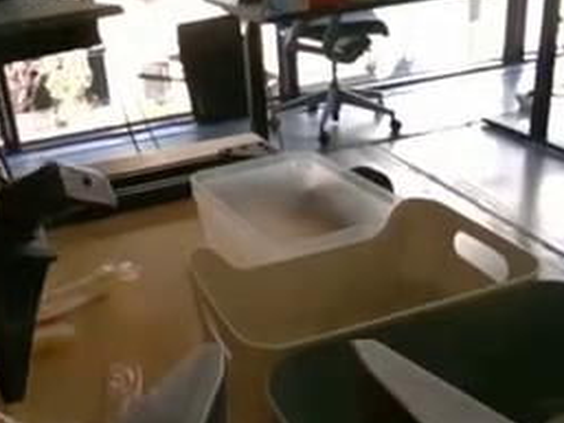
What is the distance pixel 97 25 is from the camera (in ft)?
4.063

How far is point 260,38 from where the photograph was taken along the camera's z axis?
2834 millimetres

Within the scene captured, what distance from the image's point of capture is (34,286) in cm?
36.0

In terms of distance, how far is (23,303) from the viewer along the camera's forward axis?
352 millimetres

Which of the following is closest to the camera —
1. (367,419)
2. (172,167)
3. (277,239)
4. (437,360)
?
(367,419)

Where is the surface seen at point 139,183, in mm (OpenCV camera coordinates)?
(-163, -32, 801)

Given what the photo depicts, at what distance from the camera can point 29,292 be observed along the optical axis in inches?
14.09

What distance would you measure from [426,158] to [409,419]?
10.861 feet

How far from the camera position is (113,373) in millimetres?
483

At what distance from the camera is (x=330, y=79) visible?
12.605 feet

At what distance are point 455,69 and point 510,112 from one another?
0.762 m

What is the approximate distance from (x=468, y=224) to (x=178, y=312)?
0.228m

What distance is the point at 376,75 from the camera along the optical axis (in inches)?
164.77

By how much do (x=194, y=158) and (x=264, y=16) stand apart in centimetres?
177.6

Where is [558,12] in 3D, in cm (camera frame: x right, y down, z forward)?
(114.9, -83.3, 311.0)

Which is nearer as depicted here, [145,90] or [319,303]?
[319,303]

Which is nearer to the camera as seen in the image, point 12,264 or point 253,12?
point 12,264
